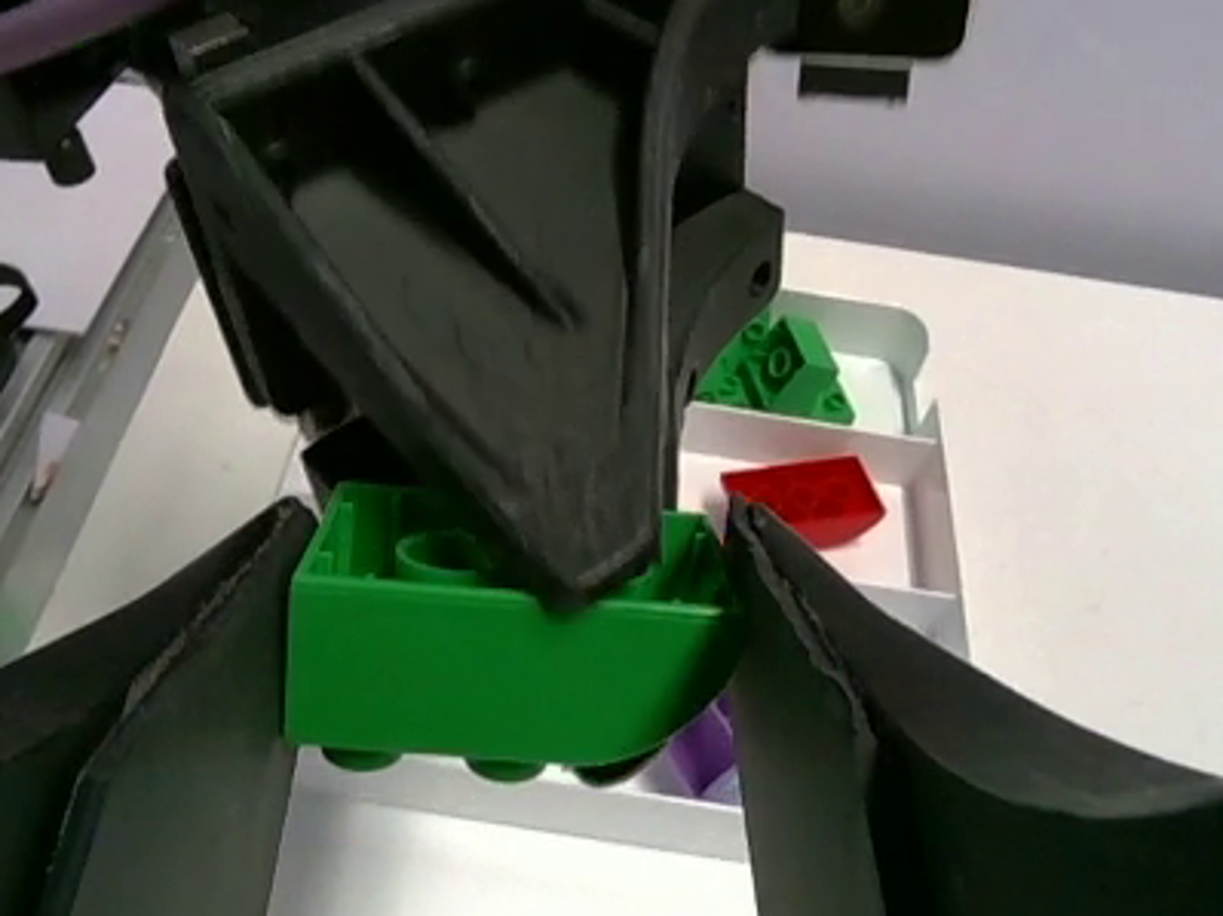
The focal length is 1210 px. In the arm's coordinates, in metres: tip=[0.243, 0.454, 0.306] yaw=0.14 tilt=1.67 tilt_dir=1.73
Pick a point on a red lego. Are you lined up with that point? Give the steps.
Red lego: at (829, 500)
Going straight down, the gripper lands at: (523, 531)
Gap right in the image ≈ 0.146 m
Gap up in the image ≈ 0.227 m
Image right, in the arm's axes = (cos(yaw), sin(yaw)) = (cos(0.14), sin(0.14)) = (0.990, 0.140)
Image up, in the arm's axes = (-sin(yaw), cos(yaw)) = (-0.140, 0.990)
Move = gap right × image right + gap up × image up = 0.146 × (0.990, 0.140) + 0.227 × (-0.140, 0.990) = (0.113, 0.245) m
New position = tip + move = (0.243, 0.454) + (0.113, 0.245) = (0.356, 0.699) m
Length of the move = √(0.113² + 0.245²) = 0.270 m
Lined up (within 0.02 m)? 0.270 ≥ 0.02, so no
